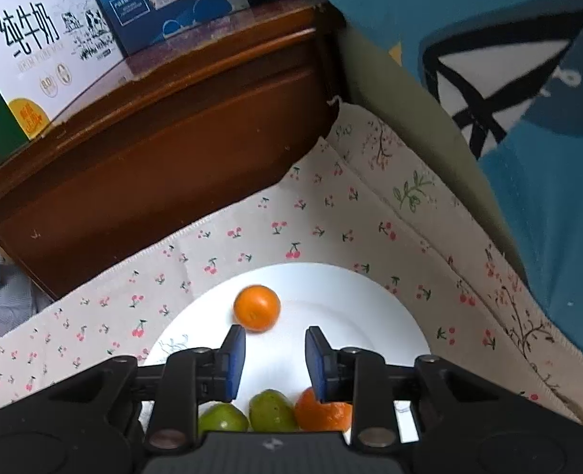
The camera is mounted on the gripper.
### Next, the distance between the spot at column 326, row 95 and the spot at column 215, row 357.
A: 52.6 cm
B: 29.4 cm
B

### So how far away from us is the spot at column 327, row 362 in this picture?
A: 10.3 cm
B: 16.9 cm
A

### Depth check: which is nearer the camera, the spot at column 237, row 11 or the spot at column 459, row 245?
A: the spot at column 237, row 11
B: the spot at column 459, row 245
B

